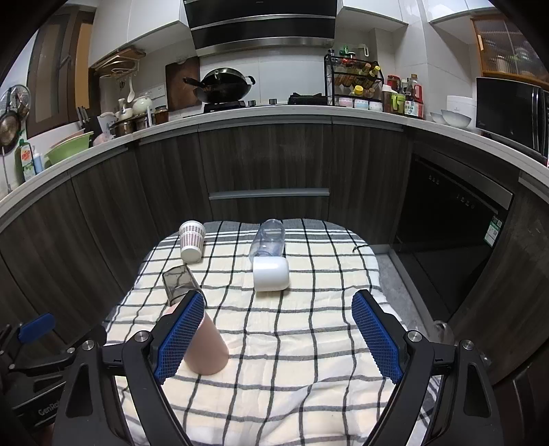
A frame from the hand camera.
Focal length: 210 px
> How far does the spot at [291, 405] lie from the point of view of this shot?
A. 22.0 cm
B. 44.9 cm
A
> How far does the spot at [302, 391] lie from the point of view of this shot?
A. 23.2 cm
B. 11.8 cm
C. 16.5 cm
A
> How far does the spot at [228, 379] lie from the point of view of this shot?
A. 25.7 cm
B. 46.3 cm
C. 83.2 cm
A
